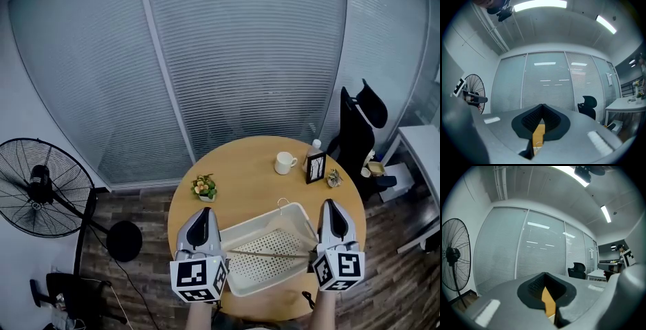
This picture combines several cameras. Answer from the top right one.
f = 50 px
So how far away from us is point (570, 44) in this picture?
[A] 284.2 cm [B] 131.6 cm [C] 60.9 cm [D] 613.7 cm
B
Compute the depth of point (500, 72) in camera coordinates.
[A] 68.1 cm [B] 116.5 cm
B
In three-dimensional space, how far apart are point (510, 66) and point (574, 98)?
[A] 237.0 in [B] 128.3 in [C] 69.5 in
C
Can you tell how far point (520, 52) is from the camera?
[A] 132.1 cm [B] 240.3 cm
A
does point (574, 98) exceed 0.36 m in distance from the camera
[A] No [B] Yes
B
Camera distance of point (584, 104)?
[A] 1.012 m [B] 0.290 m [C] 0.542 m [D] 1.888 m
C
